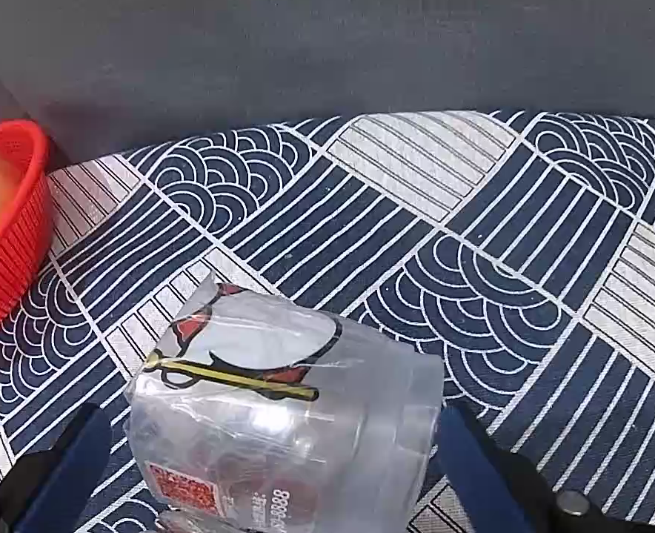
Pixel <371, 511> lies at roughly 9.2cm from the camera.
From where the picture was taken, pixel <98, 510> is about 14.6cm away.
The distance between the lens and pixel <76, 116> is 24.7cm.
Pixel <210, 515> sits 10.3cm from the camera.
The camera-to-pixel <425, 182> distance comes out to 22.3cm.
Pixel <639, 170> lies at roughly 20.7cm from the camera.
